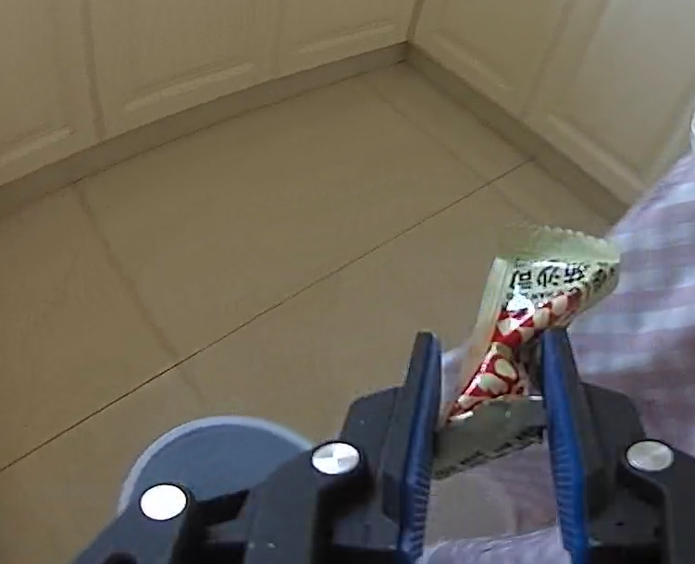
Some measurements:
### How far is the surface at 536,116 from me, looking through this camera?
1247 millimeters

### Assess if the surface at 387,536 is at a larger distance from the camera than the surface at 556,288.
no

### From this vantage point, how far off is the surface at 405,437?
93 millimeters

### Find the distance between the surface at 74,172 and the camera.
1072 millimeters

### Camera-to-surface at 366,184 range?
1208 millimeters

### From where this photo was taken, how far away is the surface at 490,113?
1359 millimeters

